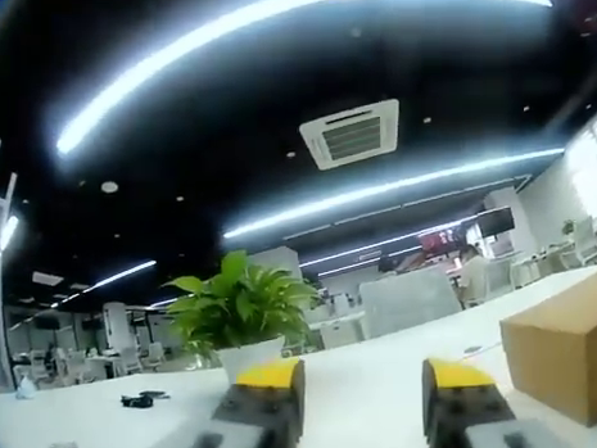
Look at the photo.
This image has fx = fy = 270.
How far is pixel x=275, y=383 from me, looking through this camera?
8.8 centimetres.
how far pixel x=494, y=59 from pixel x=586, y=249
247.9 centimetres.
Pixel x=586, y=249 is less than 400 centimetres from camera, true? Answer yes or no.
Yes.
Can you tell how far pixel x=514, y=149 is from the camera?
336.8 centimetres.
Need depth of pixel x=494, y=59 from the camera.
178.7 centimetres.
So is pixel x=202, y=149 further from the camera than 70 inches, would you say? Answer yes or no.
Yes.
